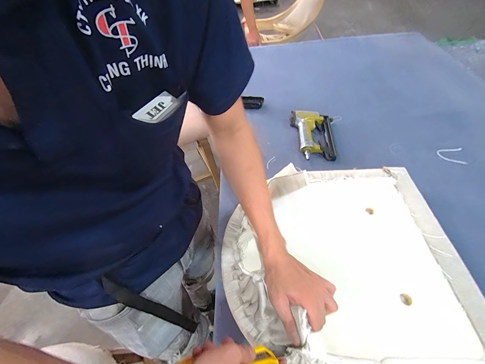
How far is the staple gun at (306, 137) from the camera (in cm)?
67.1
